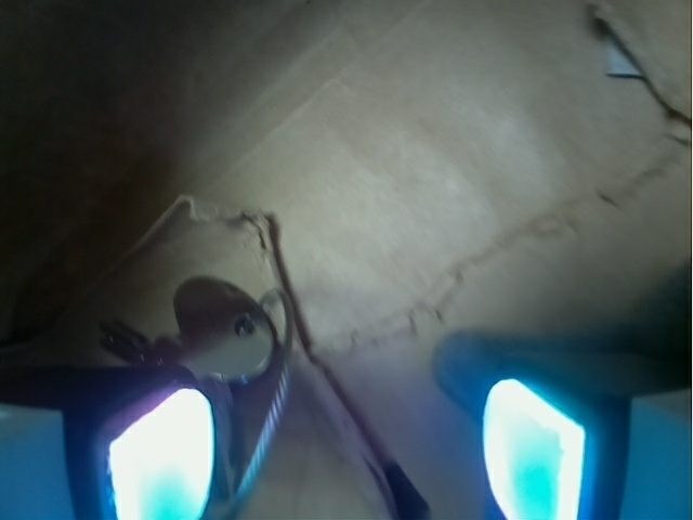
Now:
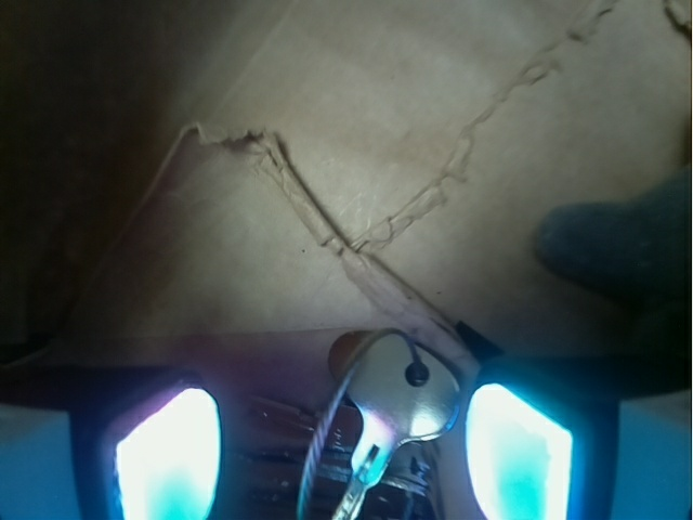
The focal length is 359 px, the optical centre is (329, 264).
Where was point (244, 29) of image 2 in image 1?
[269, 104]
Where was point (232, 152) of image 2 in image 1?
[224, 224]
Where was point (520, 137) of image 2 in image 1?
[512, 290]
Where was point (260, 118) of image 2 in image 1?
[263, 194]
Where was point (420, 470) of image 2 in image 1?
out of view
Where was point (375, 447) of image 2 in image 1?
out of view
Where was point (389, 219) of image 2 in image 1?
[354, 333]
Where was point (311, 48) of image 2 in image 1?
[326, 139]
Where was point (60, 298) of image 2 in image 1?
[51, 304]
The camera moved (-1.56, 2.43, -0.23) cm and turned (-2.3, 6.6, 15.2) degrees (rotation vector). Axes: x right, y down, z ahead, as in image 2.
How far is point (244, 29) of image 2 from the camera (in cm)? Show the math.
Match in image 1: (269, 104)
Lens distortion: too large to triangulate
Estimated depth ≈ 9.6 cm
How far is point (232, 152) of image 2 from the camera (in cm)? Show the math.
Match in image 1: (224, 224)
Lens distortion: small
Corrected for the turn = (224, 224) rotated by (2.3, -6.6, -15.2) degrees = (168, 243)
Shift in y = 243 - 152 = 91 px
Pixels from centre = 243 - 264 = -21 px
Depth = (focal length * move down - pixels from centre * move ahead) / shift = (359 * 2.43 - (-21) * (-0.23)) / 91 = (872.37 - 4.83) / 91 = 867.54 / 91 = 9.5 cm
